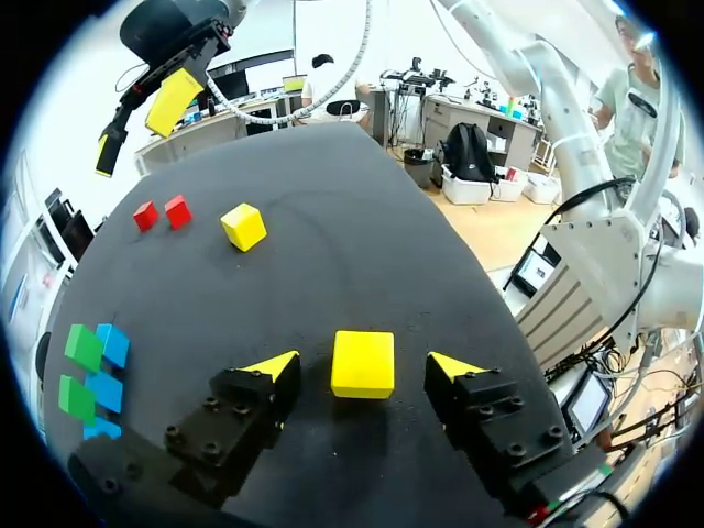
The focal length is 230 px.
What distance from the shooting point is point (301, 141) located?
41.9 centimetres

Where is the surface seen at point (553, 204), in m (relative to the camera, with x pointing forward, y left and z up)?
(1.845, -2.128, 0.722)

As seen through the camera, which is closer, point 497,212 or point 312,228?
point 312,228

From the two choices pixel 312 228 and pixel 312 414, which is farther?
pixel 312 228

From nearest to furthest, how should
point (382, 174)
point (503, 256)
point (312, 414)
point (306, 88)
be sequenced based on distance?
point (312, 414), point (382, 174), point (503, 256), point (306, 88)

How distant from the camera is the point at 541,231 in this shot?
1.105 feet

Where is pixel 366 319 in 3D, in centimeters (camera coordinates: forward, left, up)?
(15.5, -0.3, -3.4)

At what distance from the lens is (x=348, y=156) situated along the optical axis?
34.8 centimetres

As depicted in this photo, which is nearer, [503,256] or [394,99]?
[503,256]

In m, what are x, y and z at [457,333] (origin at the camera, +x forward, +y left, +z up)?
(0.147, -0.066, -0.045)

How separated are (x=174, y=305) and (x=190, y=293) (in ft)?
0.069

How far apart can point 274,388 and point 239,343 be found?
0.089m

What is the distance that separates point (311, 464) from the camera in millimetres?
91

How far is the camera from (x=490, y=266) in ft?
3.933

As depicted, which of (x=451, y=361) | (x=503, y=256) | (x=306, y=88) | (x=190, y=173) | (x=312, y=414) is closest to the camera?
(x=451, y=361)

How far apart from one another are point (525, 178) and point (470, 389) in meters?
2.310

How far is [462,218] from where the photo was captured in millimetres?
1504

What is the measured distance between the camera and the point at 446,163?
5.174 ft

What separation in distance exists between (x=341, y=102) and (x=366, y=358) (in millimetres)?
2018

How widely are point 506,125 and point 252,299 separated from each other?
93.71 inches

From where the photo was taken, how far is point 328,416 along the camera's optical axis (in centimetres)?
11.2

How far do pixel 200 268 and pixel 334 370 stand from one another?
17.3cm

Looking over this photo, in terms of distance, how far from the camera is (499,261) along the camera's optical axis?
1.232 meters
